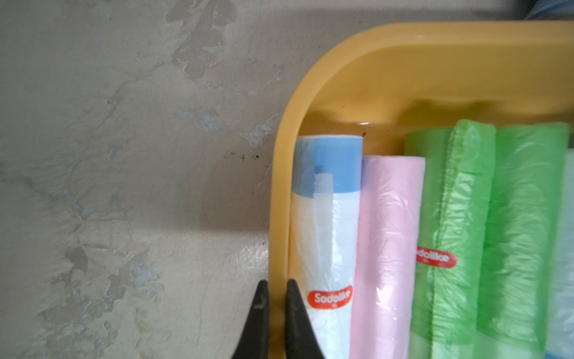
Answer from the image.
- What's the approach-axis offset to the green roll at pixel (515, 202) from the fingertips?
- 3.1 cm
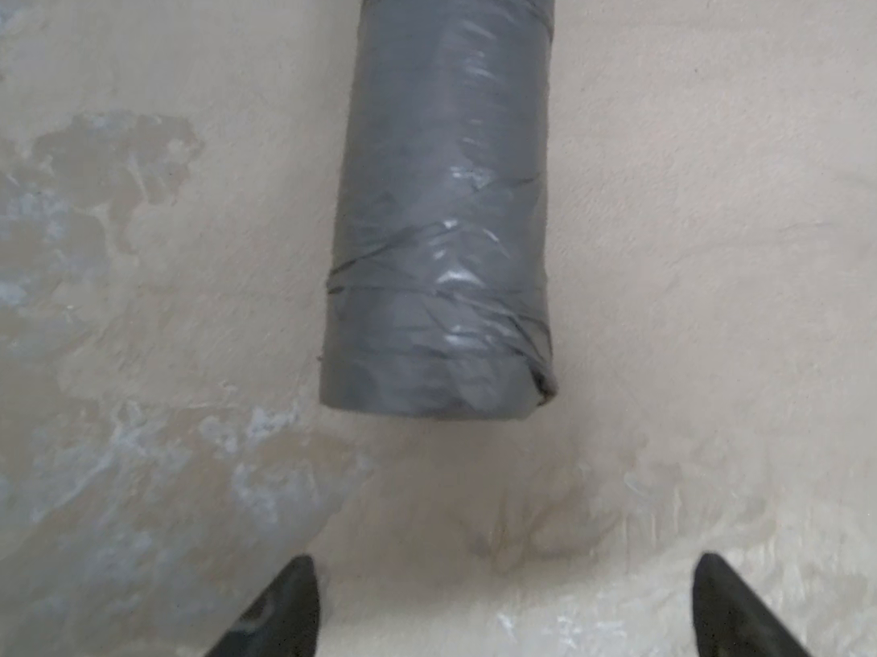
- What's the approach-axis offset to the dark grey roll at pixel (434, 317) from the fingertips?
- 1.9 cm
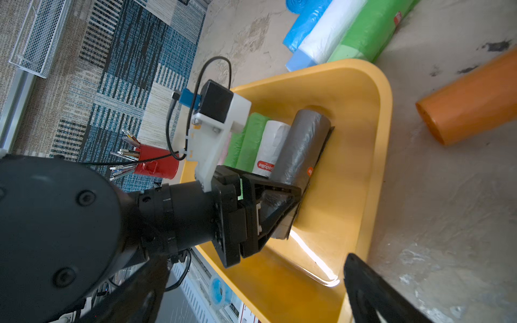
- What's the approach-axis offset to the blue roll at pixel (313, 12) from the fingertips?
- 25.7 cm
